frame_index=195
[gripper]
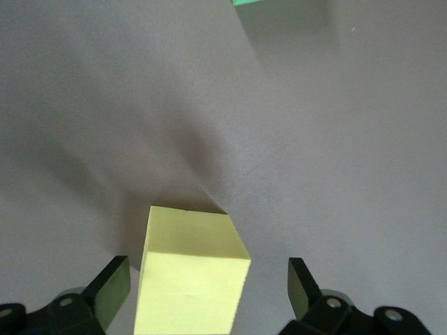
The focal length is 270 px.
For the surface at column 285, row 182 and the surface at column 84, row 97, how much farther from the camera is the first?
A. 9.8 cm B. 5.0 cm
B
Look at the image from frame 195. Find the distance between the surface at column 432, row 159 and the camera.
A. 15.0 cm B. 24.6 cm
B
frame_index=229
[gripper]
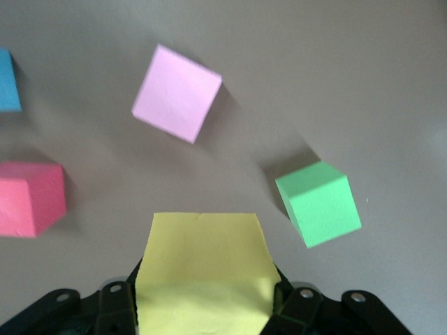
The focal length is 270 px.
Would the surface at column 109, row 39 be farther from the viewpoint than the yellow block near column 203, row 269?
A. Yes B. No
A
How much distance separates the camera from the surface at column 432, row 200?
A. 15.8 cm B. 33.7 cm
B
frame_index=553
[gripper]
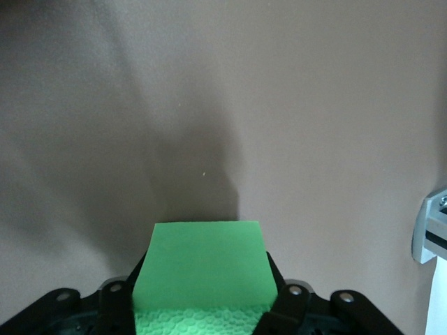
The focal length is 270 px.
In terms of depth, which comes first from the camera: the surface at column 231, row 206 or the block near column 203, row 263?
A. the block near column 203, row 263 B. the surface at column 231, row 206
A
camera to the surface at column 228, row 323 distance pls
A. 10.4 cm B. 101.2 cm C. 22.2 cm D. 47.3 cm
A
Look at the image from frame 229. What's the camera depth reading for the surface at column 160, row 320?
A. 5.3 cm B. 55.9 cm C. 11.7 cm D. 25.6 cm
C
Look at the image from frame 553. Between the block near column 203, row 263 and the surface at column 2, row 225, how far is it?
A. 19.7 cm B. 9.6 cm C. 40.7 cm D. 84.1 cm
B
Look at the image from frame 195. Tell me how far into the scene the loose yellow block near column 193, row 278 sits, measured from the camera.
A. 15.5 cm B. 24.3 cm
A
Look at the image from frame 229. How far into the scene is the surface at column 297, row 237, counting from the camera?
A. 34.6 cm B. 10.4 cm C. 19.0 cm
A
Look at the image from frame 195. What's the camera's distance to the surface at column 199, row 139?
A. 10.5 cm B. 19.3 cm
B
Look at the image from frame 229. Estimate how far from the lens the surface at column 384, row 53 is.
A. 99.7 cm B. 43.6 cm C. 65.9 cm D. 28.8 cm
D
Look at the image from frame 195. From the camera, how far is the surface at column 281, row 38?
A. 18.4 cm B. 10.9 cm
A
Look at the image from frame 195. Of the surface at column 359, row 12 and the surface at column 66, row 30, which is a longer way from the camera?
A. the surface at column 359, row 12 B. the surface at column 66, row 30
A
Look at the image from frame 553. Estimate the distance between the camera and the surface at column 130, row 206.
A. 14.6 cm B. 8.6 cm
A
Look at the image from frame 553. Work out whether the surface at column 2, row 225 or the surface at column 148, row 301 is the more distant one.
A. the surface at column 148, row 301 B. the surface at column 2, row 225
B
